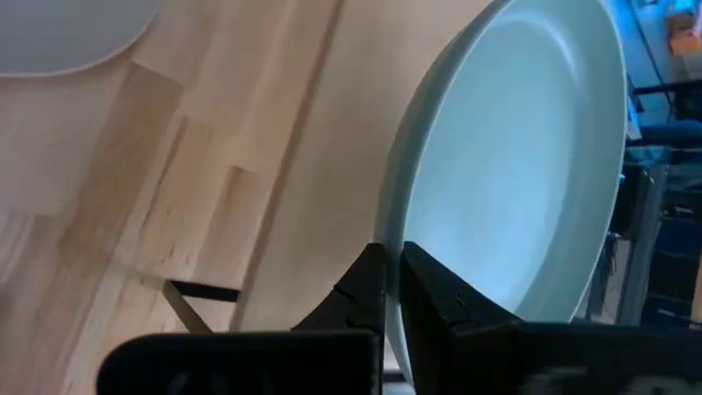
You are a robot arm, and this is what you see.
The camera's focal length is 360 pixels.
I'd like the distance from the camera to the surface at (x=312, y=247).
Answer:
Around 184 millimetres
How far is the surface at (x=83, y=150) from me, looking through this camera?
Answer:
Around 238 millimetres
I want to know how far the surface at (x=195, y=193) is from the camera.
Answer:
Around 285 millimetres
